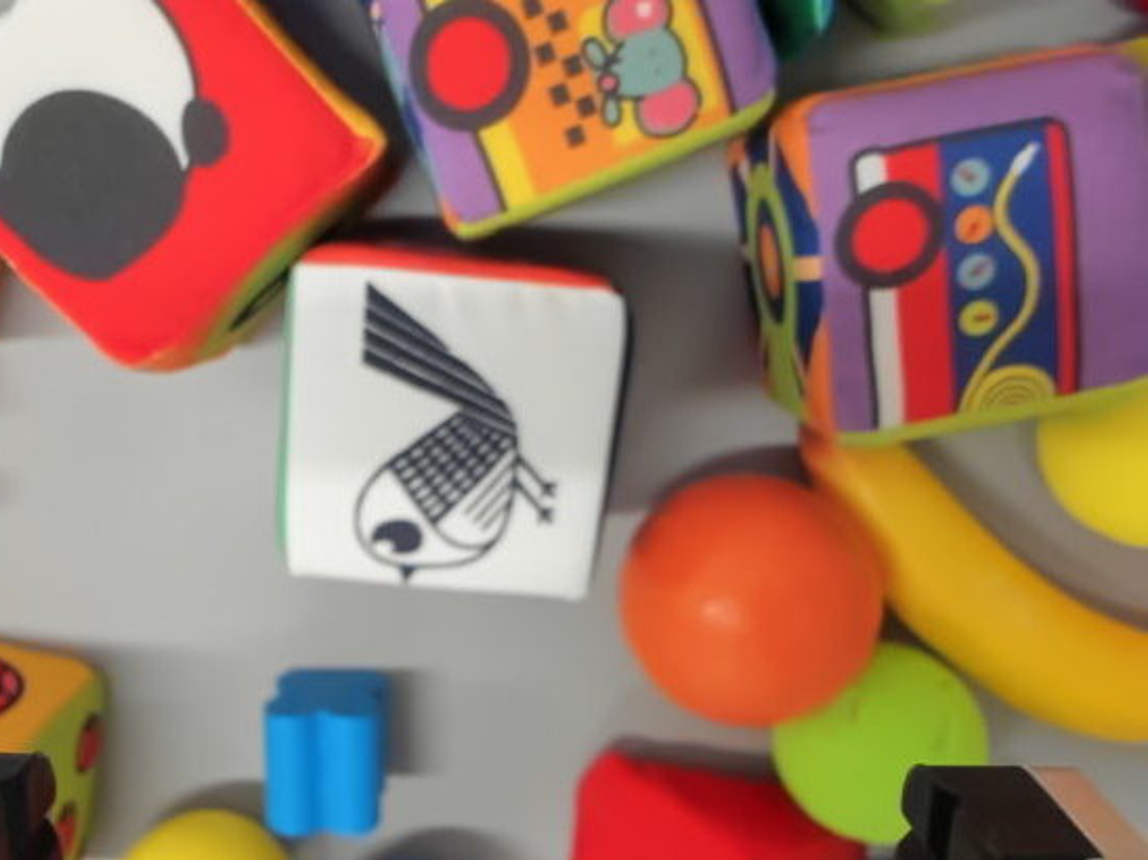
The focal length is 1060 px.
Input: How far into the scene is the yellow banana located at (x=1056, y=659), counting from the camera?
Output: 31.0 cm
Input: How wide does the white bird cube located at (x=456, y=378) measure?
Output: 7.8 cm
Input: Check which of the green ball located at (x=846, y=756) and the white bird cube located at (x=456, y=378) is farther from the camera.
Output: The green ball
